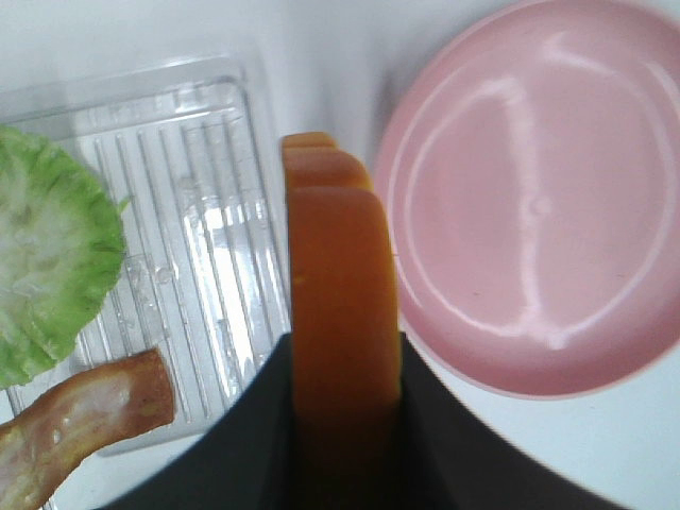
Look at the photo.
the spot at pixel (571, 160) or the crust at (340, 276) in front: The crust at (340, 276).
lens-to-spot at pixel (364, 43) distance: 0.280 meters.
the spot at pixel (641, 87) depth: 0.288 meters.
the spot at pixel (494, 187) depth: 0.294 meters.
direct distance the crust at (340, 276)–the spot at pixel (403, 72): 0.224 meters.
